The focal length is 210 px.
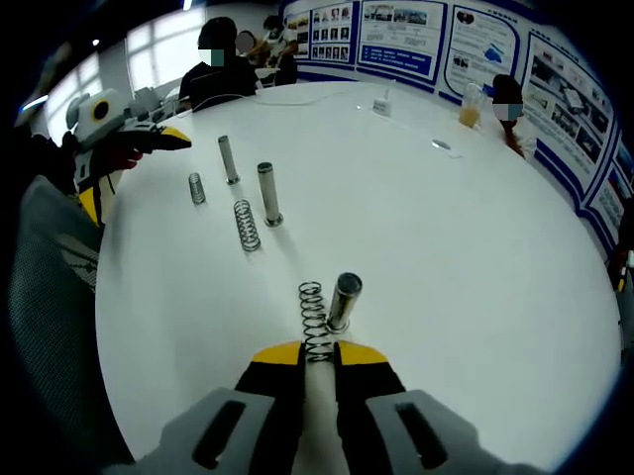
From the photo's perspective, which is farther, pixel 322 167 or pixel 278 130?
pixel 278 130

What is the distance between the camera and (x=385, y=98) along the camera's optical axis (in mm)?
382

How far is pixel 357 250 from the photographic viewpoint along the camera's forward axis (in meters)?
0.169

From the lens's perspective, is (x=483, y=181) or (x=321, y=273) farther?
(x=483, y=181)

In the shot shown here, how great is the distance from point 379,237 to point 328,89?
693 millimetres

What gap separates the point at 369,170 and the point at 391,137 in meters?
0.149

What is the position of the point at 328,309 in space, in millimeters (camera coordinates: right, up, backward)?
(6, -44, -138)

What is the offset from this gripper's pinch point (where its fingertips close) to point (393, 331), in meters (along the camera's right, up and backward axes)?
(0.046, 0.003, -0.002)

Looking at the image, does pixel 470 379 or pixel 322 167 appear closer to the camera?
pixel 470 379

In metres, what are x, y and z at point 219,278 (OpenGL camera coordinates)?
(-0.078, -0.026, -0.148)

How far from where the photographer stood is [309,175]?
0.231 meters

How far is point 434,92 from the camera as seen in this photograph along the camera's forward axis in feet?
4.769

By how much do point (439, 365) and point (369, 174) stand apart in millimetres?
214

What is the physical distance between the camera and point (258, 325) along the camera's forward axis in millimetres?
128

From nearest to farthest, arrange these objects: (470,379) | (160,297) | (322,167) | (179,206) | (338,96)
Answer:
1. (470,379)
2. (160,297)
3. (179,206)
4. (322,167)
5. (338,96)

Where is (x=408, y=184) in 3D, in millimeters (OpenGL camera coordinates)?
(108, 74, -232)

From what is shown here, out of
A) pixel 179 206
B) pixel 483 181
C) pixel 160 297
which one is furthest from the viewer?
pixel 483 181

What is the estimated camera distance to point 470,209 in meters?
0.214

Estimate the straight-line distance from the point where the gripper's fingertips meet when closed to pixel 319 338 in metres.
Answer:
0.005

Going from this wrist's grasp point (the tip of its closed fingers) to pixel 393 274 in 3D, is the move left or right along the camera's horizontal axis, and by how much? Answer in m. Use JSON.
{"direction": "right", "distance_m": 0.053}

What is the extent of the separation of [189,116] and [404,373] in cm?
75.0

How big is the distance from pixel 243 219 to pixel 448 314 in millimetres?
196

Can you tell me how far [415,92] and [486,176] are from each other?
2.151 m

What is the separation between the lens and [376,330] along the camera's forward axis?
12.9 cm

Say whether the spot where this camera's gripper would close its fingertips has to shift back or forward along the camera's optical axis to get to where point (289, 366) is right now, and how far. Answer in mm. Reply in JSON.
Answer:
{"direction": "back", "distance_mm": 50}

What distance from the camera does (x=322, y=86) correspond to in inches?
25.43

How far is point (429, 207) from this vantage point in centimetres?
20.9
